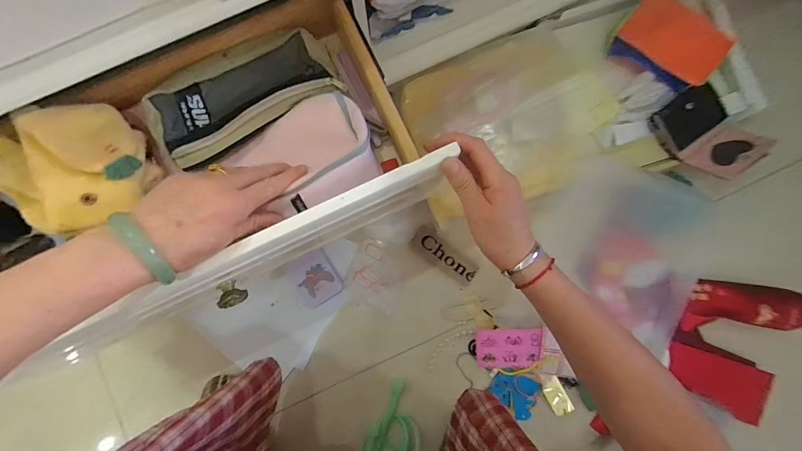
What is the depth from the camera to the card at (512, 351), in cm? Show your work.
Edge pixels: (475, 349), (541, 348)
Actual size parallel to the image plane ~ 10.5 cm
Size in the image = sqrt((541 - 475)**2 + (349 - 348)**2) = 66 px
Focal length ~ 350 px
Depth = focal length * actual size / size in the image = 350 * 10.5 / 66 = 55.7 cm
